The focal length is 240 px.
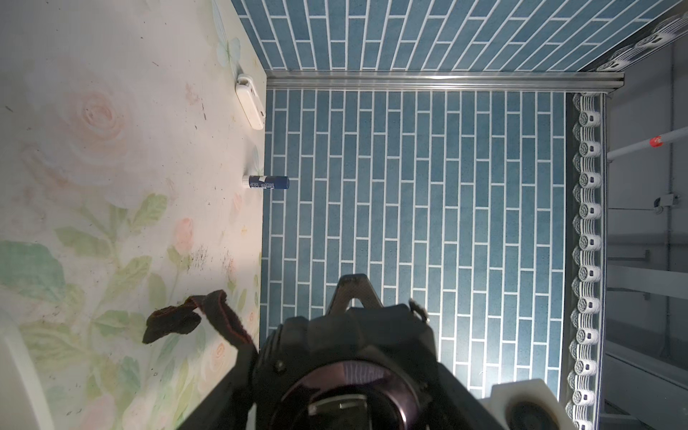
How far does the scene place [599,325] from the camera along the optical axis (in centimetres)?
65.1

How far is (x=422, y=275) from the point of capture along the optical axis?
675 millimetres

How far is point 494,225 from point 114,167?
787 millimetres

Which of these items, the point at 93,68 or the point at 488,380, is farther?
the point at 488,380

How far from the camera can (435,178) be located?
0.673 metres

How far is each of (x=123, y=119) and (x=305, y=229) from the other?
47.5cm

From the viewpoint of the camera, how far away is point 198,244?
0.365m

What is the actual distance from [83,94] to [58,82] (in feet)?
0.054

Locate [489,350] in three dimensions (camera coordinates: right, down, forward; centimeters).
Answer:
(42.8, 31.2, 67.0)

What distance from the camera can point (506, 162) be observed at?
2.191 feet

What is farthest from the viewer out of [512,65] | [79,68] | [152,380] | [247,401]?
[512,65]

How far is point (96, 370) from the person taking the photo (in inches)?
8.44

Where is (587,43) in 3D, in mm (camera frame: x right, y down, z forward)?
(585, -406, 561)

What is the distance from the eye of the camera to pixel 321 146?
676mm

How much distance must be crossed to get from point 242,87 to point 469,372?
86.5 cm

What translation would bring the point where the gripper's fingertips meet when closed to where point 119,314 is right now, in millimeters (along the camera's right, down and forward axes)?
(-212, 26, 141)

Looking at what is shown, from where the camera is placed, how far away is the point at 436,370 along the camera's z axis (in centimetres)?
7.5

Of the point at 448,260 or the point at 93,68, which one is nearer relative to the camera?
the point at 93,68

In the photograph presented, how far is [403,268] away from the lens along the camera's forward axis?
0.677 m

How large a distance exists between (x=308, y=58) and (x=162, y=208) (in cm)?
53.8

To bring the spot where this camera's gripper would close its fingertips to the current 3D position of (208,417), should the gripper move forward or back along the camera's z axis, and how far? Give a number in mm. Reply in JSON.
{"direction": "back", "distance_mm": 31}

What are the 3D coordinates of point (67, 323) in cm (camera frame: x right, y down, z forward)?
(-21.3, 6.8, 19.0)

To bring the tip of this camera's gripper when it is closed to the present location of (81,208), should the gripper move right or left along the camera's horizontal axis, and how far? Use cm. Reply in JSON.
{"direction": "left", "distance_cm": 20.9}

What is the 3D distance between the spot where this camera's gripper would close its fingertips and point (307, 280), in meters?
0.598

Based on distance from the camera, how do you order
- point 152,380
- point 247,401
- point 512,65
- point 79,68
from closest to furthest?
point 247,401 < point 79,68 < point 152,380 < point 512,65

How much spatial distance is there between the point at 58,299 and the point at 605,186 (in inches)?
42.08

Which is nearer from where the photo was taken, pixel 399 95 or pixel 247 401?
pixel 247 401
